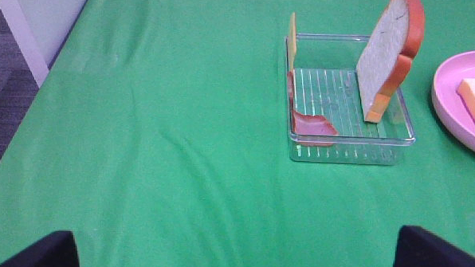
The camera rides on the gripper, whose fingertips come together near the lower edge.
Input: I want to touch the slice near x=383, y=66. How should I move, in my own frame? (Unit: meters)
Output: right: 0.177, then up: 0.002, then forward: 0.361
